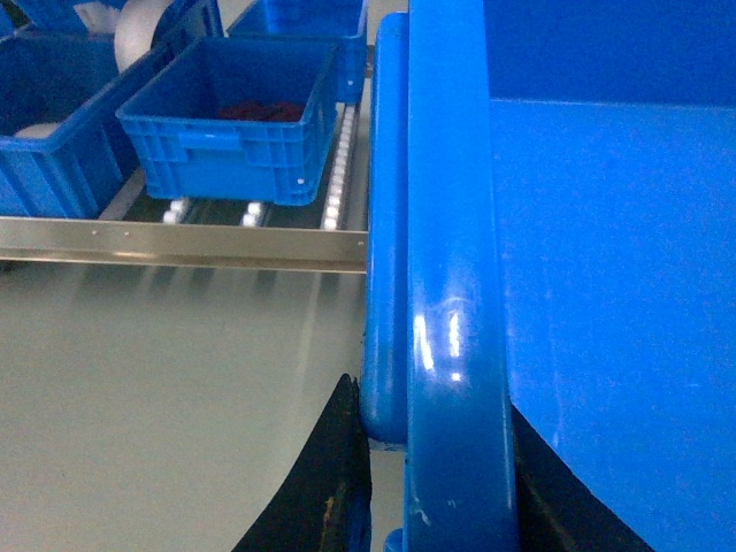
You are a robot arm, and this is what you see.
> camera to the point at (453,268) distance pls
I need it in inches.
roughly 3in
> camera to the point at (598,317) distance pls
I need it in inches.
roughly 9in
> camera to the point at (579,427) distance pls
I need it in inches.
roughly 8in
> camera to the point at (611,455) distance pls
I need it in inches.
roughly 8in
